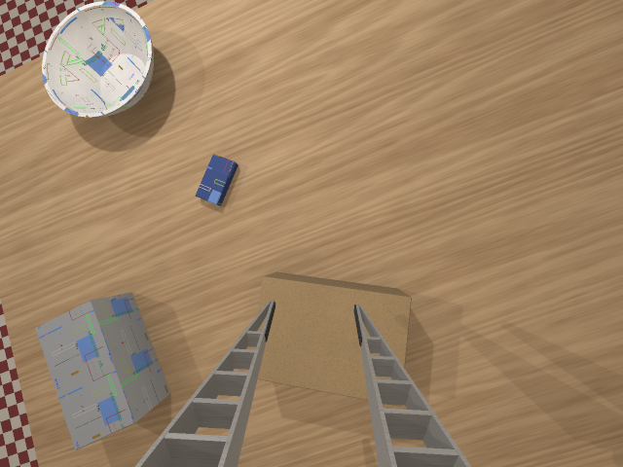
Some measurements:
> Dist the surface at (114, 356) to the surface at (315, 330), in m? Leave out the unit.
0.20
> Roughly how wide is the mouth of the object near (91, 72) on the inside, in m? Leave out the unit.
0.13
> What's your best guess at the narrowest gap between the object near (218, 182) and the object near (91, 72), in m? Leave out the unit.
0.10
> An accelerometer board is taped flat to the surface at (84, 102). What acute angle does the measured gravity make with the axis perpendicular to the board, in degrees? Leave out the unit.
47
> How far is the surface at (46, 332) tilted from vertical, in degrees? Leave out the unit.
90
